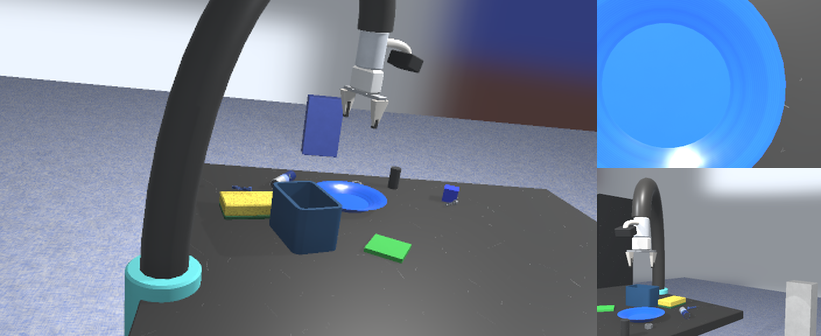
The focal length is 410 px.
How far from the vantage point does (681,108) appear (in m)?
0.256

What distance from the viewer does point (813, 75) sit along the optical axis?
257mm

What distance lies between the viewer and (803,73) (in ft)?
0.844

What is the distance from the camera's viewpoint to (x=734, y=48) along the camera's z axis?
244 mm
